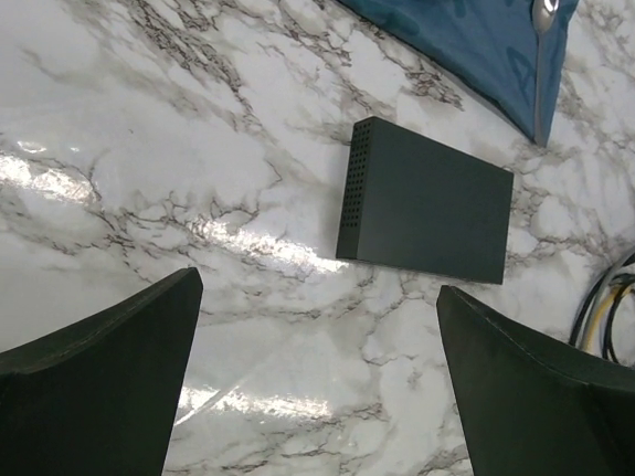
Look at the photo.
Between point <186, 177> and point <157, 425>, the one more in the foreground is point <157, 425>.
Between point <378, 71> and point <14, 240>, the object deeper in the scene is point <378, 71>.
From the lens, point <211, 453> is about 10.2 in away.
Of point <57, 239> and point <24, 402>, the one farther from the camera is point <57, 239>.
